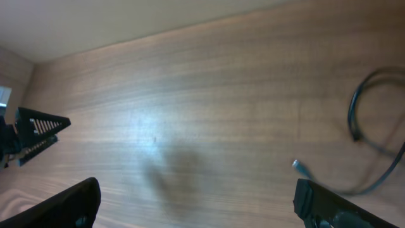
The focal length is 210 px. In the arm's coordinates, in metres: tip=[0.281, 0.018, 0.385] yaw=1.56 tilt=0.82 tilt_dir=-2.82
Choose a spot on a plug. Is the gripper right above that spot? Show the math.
Plug: at (296, 166)
Going straight down, the gripper lands at: (261, 185)
Gap right in the image ~ 0.077 m
Gap up in the image ~ 0.040 m
Image right, in the arm's axes = (cos(yaw), sin(yaw)) = (cos(1.56), sin(1.56)) = (0.011, 1.000)
Image up, in the arm's axes = (-sin(yaw), cos(yaw)) = (-1.000, 0.011)
Move = gap right * image right + gap up * image up = 0.077 * (0.011, 1.000) + 0.040 * (-1.000, 0.011) = (-0.039, 0.077) m
Goal = tip + move = (0.281, 0.018) + (-0.039, 0.077) = (0.242, 0.095) m
Length of the move = sqrt((-0.039)**2 + 0.077**2) = 0.086 m
Lined up (within 0.02 m)? 0.086 >= 0.02, so no
